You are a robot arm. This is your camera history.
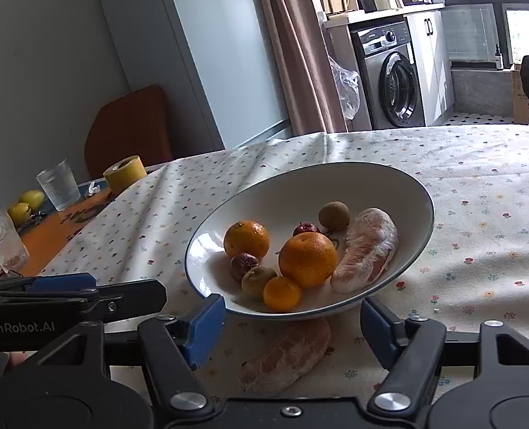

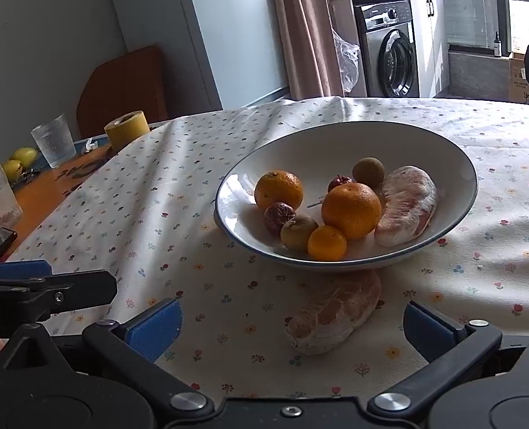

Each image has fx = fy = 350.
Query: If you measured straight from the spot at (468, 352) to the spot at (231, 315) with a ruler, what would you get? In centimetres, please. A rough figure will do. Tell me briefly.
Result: About 18 cm.
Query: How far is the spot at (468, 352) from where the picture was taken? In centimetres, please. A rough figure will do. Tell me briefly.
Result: 7 cm from the camera.
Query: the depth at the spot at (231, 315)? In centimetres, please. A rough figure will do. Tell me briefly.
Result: Depth: 23 cm.
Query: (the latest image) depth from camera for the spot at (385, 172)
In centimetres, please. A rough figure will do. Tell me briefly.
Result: 29 cm from the camera.
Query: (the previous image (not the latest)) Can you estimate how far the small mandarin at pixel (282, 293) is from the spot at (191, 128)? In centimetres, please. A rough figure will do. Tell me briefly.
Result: Roughly 106 cm in a straight line.
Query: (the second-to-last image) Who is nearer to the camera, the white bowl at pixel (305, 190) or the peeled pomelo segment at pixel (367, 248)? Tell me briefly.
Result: Should be the peeled pomelo segment.
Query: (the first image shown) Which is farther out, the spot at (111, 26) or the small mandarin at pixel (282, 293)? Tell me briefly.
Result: I'd go with the spot at (111, 26).
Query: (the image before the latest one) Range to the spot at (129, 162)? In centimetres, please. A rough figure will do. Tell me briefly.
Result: 63 cm, roughly.
